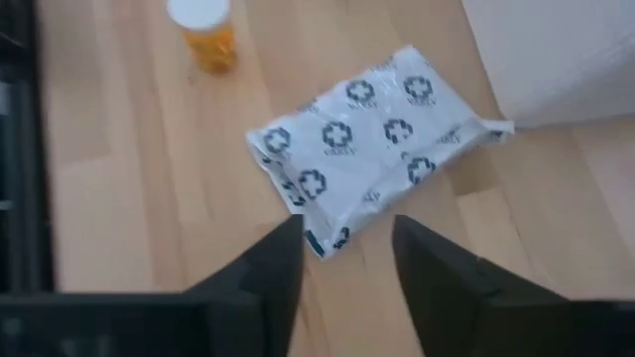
how much do i slide the jaws over and up or down so they're lined up on the white round cap
Reply in plain English.
9.7 centimetres to the left and 8.6 centimetres up to line up with the white round cap.
Distance of the white round cap from the lens? Answer in a sentence.
It's 23.5 centimetres away.
